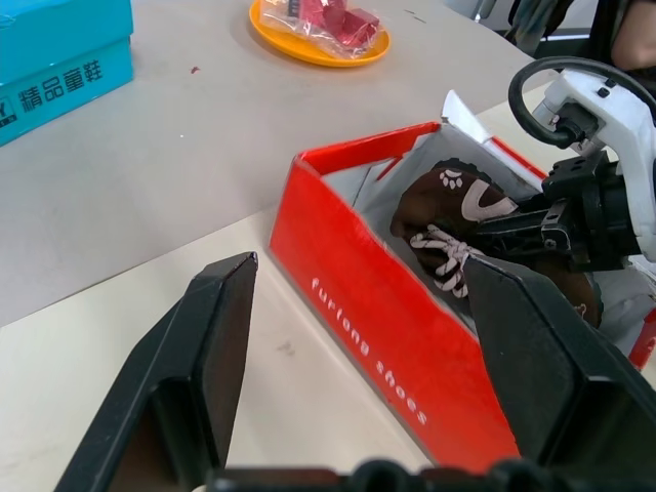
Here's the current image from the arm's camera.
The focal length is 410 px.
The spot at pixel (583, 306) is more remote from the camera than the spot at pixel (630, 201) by 4.4 cm.
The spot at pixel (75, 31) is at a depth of 31.0 cm.
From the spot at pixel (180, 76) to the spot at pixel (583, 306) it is 42.3 cm.
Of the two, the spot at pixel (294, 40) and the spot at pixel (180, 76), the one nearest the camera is the spot at pixel (180, 76).
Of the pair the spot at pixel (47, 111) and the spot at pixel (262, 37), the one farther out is the spot at pixel (262, 37).
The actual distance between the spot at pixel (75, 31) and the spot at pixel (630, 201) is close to 39.4 cm.
